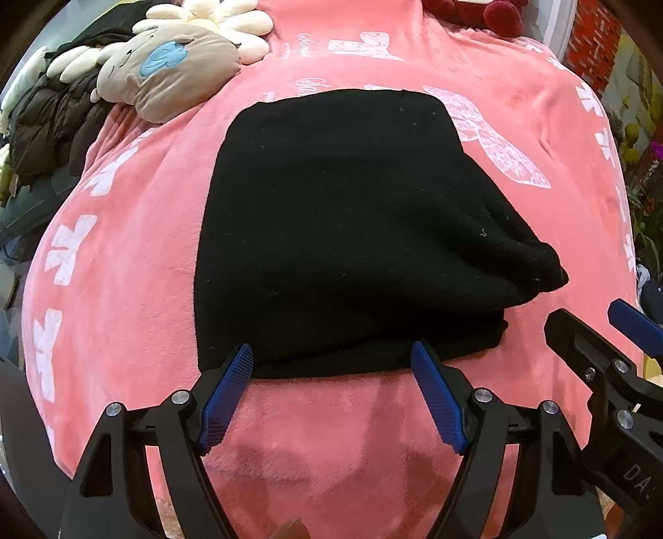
Can you tell how far the folded black garment at pixel (344, 232) is from the camera?
(A) 0.11 meters (B) 0.19 meters (C) 0.32 meters
(A)
What's the difference between how far the pink blanket at pixel (124, 257) is and how far the spot at (302, 150) is from the camera? In m, please. A rough figure will do.
0.03 meters
So how far away from us is the spot at (427, 374) in this picture?
(A) 0.39 meters (B) 0.19 meters (C) 0.09 meters
(C)
